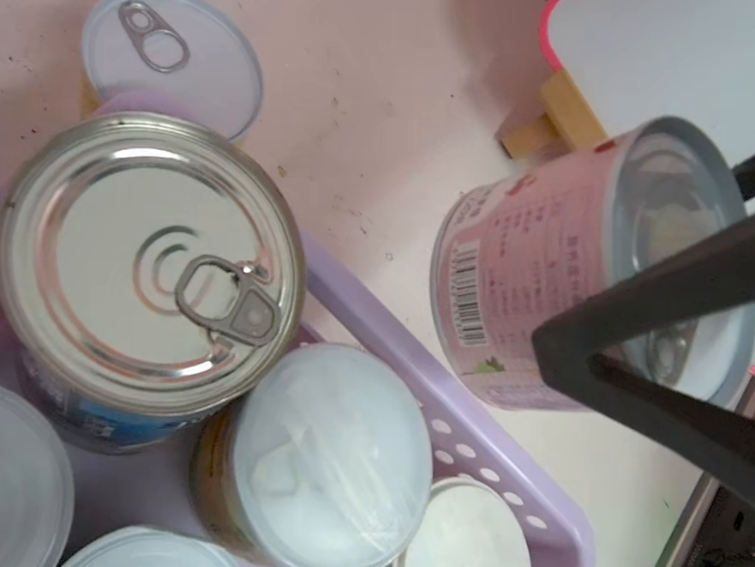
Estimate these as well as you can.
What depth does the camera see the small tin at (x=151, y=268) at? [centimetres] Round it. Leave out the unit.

16

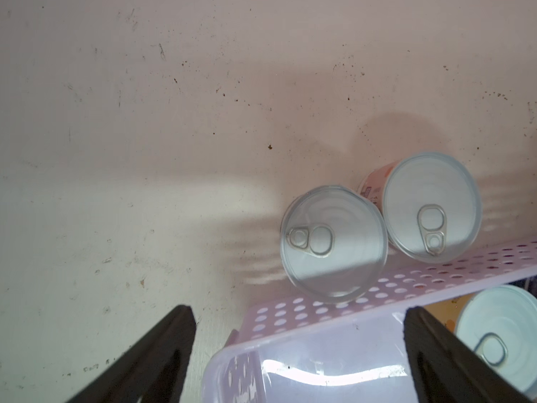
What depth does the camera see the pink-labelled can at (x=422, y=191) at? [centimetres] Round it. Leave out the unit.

17

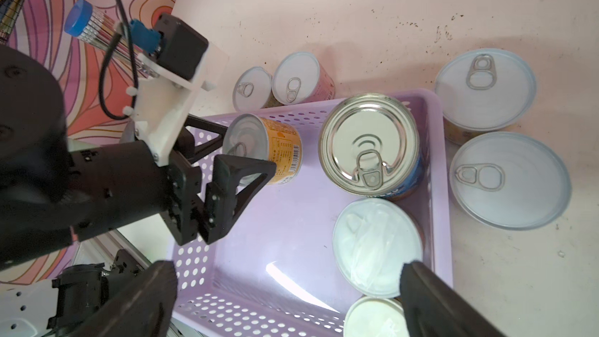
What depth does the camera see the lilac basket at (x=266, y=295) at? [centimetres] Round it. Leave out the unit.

34

